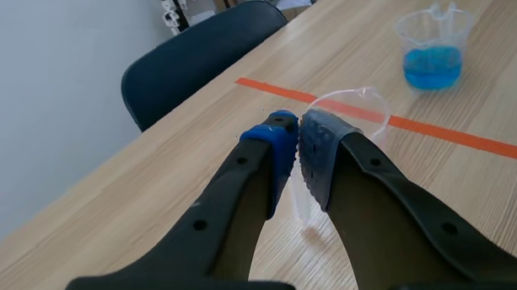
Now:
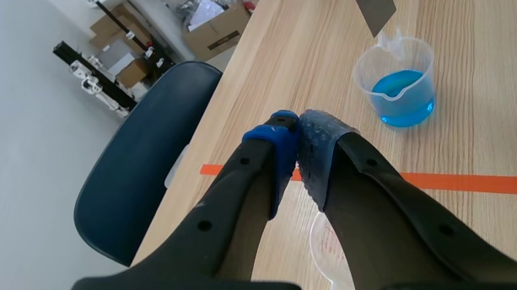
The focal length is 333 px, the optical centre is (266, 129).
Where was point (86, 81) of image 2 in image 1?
[168, 13]
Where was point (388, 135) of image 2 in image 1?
[406, 91]
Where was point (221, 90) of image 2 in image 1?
[281, 33]
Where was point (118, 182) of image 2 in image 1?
[166, 68]
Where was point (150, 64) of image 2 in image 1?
hidden
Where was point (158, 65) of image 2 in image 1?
hidden
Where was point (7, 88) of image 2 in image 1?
out of view
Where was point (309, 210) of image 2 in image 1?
hidden
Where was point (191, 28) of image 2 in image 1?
[275, 8]
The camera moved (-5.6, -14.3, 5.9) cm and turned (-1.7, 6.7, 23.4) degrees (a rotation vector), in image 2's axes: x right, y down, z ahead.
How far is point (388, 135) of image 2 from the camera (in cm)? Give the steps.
Match in image 1: (406, 91)
Lens distortion: small
Corrected for the turn = (406, 91) rotated by (1.7, -6.7, -23.4) degrees = (337, 40)
Shift in y = 40 - 135 = -95 px
Pixels from centre = 40 - 129 = -89 px
Depth = (focal length · move down - pixels from centre · move ahead) / shift = (333 · (-14.3) - (-89) · 5.9) / (-95) = (-4761.9 - (-525.1)) / (-95) = -4236.8 / (-95) = 44.6 cm
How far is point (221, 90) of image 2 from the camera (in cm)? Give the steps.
Match in image 1: (281, 33)
Lens distortion: small
Corrected for the turn = (281, 33) rotated by (1.7, -6.7, -23.4) degrees = (201, 32)
Shift in y = 32 - 90 = -58 px
Pixels from centre = 32 - 129 = -97 px
Depth = (focal length · move down - pixels from centre · move ahead) / shift = (333 · (-14.3) - (-97) · 5.9) / (-58) = (-4761.9 - (-572.3)) / (-58) = -4189.6 / (-58) = 72.2 cm
